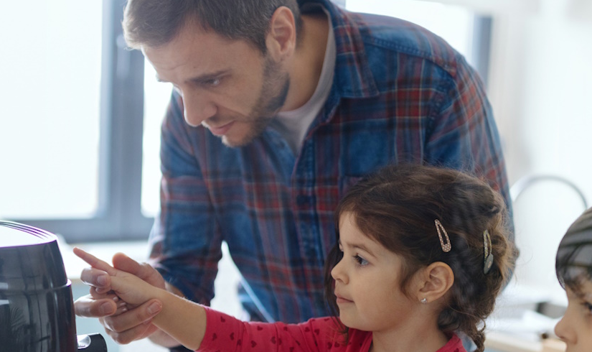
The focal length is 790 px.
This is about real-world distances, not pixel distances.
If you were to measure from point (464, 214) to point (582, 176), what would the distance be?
25 centimetres

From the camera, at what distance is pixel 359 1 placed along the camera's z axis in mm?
2496

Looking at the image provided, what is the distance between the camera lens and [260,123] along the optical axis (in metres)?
1.07

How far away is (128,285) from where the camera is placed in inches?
33.9

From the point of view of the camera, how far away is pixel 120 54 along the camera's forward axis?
2.44 meters

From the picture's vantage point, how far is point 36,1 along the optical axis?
7.45 feet

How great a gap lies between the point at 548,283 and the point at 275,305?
54cm

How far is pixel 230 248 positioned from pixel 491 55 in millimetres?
557

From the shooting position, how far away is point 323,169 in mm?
1114

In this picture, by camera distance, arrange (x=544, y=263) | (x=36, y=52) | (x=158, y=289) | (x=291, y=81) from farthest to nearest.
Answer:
1. (x=36, y=52)
2. (x=291, y=81)
3. (x=158, y=289)
4. (x=544, y=263)

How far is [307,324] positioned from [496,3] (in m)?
0.61

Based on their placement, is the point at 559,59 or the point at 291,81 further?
the point at 291,81

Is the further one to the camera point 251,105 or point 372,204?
point 251,105

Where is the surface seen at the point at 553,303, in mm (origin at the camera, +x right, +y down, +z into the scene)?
(264, 131, 815)

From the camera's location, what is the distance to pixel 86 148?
2445mm

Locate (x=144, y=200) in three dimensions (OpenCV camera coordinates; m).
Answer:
(-0.50, 0.08, 2.57)

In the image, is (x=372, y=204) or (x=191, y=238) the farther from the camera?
(x=191, y=238)

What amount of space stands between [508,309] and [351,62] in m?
0.43

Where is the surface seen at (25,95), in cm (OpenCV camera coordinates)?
(-79, -23, 229)

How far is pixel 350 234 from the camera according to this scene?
0.87 metres

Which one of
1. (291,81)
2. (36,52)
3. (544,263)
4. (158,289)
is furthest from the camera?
(36,52)

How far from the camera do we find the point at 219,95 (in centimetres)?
101

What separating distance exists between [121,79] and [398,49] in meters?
1.52
